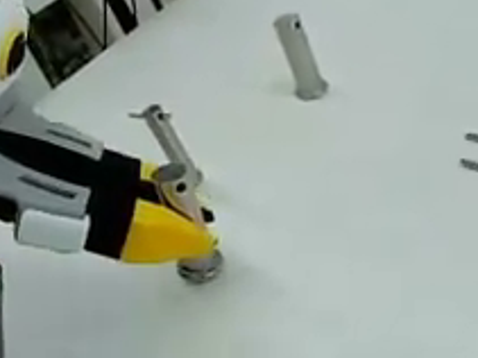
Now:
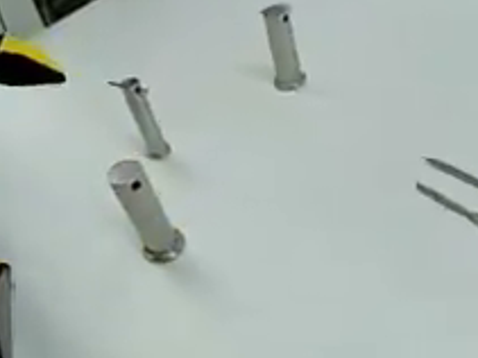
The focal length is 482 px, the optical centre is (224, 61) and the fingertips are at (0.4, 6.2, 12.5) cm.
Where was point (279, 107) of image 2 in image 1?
[304, 116]
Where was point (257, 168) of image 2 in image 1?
[290, 176]
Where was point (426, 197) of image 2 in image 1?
[472, 170]
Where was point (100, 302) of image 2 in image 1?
[140, 331]
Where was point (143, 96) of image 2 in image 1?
[167, 121]
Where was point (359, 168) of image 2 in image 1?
[395, 158]
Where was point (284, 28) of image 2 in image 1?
[298, 36]
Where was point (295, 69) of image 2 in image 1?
[316, 77]
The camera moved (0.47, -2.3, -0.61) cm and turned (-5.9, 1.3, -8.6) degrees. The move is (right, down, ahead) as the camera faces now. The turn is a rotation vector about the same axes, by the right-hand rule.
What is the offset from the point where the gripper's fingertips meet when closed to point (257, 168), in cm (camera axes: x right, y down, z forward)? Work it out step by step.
Match in image 1: (290, 176)
Lens distortion: small
With the camera's turn undone = (290, 176) rotated by (5.9, -1.3, 8.6) degrees = (264, 132)
Parallax in y = 132 − 168 = -36 px
Pixels from centre = 132 − 61 = 71 px
Depth = (focal length × move down − pixels from centre × move ahead) ÷ parallax = (482 × (-2.3) − 71 × (-0.61)) ÷ (-36) = (-1108.6 − (-43.31)) ÷ (-36) = -1065.29 ÷ (-36) = 29.6 cm
Right of the camera ≈ 2.0 cm
Down from the camera ≈ 6.8 cm
Offset = (right, down, depth) − fingertips = (2.0, 6.8, 29.6) − (0.4, 6.2, 12.5) = (1.6, 0.6, 17.1) cm
Would closing now pinch that exact spot? no
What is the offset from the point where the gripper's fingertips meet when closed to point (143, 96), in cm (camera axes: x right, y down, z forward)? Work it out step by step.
Match in image 1: (167, 121)
Lens distortion: small
With the camera's turn undone = (167, 121) rotated by (5.9, -1.3, 8.6) degrees = (152, 61)
Parallax in y = 61 − 96 = -35 px
Pixels from centre = 61 − 61 = 0 px
Depth = (focal length × move down − pixels from centre × move ahead) ÷ parallax = (482 × (-2.3) − 0 × (-0.61)) ÷ (-35) = (-1108.6 − 0) ÷ (-35) = -1108.6 ÷ (-35) = 31.7 cm
Right of the camera = (x − centre x) × depth ÷ focal length = (143 − 224) × 31.7 ÷ 482 = -5.3 cm
Down from the camera = (y − centre y) × depth ÷ focal length = (96 − 61) × 31.7 ÷ 482 = 2.3 cm
Offset = (right, down, depth) − fingertips = (-5.3, 2.3, 31.7) − (0.4, 6.2, 12.5) = (-5.7, -3.9, 19.2) cm
Would closing now pinch that exact spot? no
